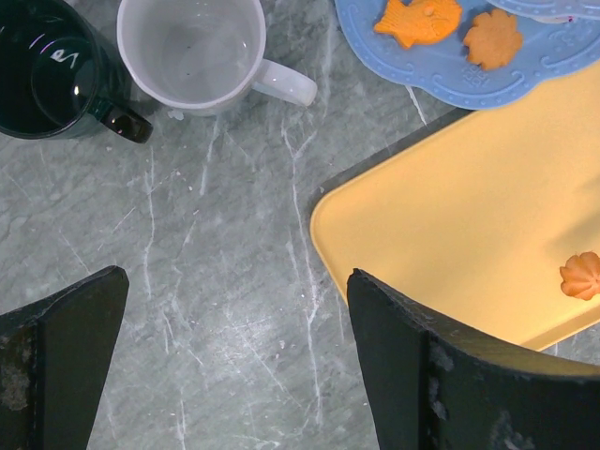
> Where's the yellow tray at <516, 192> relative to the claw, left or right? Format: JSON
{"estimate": "right"}
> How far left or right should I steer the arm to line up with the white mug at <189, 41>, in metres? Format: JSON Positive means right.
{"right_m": -0.044}
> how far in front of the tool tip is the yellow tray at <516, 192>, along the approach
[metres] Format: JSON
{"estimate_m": 0.163}
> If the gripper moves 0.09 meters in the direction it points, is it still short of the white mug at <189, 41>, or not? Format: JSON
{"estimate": true}
